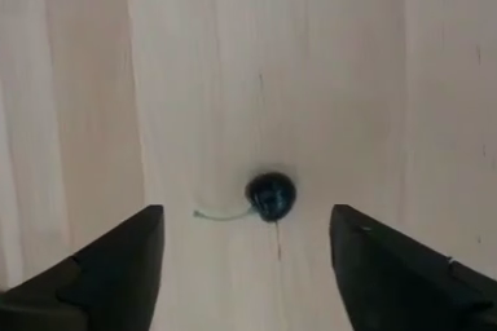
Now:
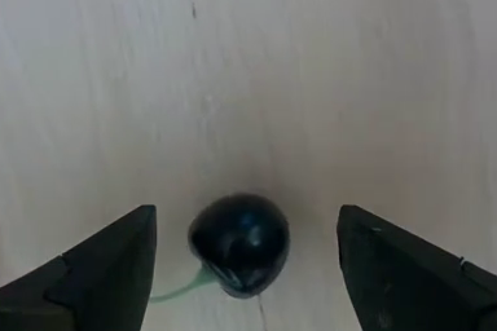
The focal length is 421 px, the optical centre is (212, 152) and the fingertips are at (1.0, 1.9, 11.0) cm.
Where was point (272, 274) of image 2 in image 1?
[286, 211]
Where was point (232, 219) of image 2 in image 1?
[268, 183]
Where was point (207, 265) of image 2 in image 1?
[254, 205]
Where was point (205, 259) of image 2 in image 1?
[253, 202]
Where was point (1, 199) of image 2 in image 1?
[148, 161]
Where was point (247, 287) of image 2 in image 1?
[272, 217]
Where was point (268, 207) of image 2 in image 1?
[286, 179]
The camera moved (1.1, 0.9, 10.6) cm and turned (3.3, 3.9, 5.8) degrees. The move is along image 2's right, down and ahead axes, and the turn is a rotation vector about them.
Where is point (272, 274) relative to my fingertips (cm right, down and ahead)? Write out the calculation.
Match in image 1: (286, 211)
Lens distortion: small
Without the rotation = (286, 211) rotated by (-3.3, -3.9, -5.8) degrees = (264, 229)
Disparity in y = 229 - 274 = -45 px
Pixels from centre = 229 - 152 = 77 px
Depth = (focal length × move down - pixels from centre × move ahead) / disparity = (421 × 0.9 - 77 × 10.6) / (-45) = (378.9 - 816.2) / (-45) = -437.3 / (-45) = 9.7 cm
Right of the camera = (x - centre x) × depth / focal length = (272 - 212) × 9.7 / 421 = 1.4 cm
Down from the camera = (y - centre y) × depth / focal length = (274 - 152) × 9.7 / 421 = 2.8 cm
Offset = (right, down, depth) - fingertips = (1.4, 2.8, 9.7) - (1.0, 1.9, 11.0) = (0.4, 0.9, -1.3) cm
Would the fingertips close on that exact spot? yes
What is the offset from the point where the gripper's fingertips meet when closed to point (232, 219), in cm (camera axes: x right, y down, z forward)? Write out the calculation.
Match in image 1: (268, 183)
Lens distortion: small
Without the rotation = (268, 183) rotated by (-3.3, -3.9, -5.8) degrees = (243, 203)
Disparity in y = 203 - 219 = -16 px
Pixels from centre = 203 - 152 = 51 px
Depth = (focal length × move down - pixels from centre × move ahead) / disparity = (421 × 0.9 - 51 × 10.6) / (-16) = (378.9 - 540.6) / (-16) = -161.7 / (-16) = 10.1 cm
Right of the camera = (x - centre x) × depth / focal length = (232 - 212) × 10.1 / 421 = 0.5 cm
Down from the camera = (y - centre y) × depth / focal length = (219 - 152) × 10.1 / 421 = 1.6 cm
Offset = (right, down, depth) - fingertips = (0.5, 1.6, 10.1) - (1.0, 1.9, 11.0) = (-0.5, -0.3, -0.9) cm
Would the fingertips close on that exact spot? yes
